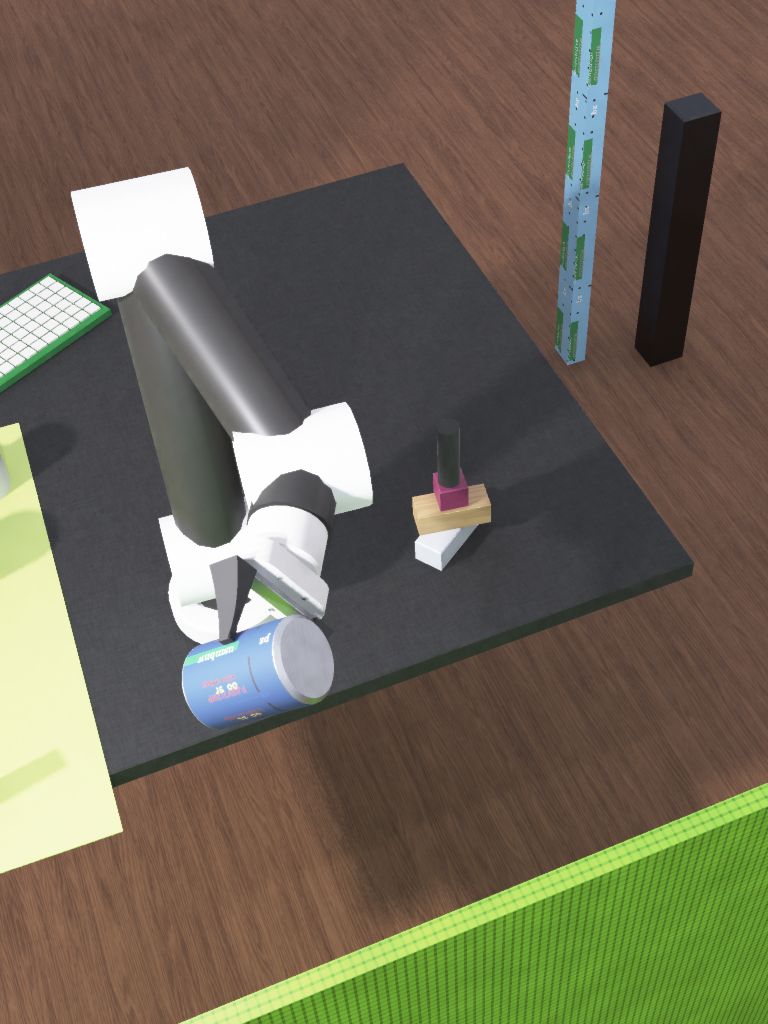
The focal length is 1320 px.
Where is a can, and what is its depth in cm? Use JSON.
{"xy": [258, 673], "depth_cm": 104.6}
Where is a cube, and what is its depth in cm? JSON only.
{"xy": [451, 494], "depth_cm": 147.5}
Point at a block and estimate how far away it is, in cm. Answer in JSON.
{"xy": [453, 517], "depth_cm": 150.0}
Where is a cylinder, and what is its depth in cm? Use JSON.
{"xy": [448, 453], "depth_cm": 143.0}
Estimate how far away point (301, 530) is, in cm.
114.4
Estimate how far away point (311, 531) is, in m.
1.151
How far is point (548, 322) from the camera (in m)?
3.086
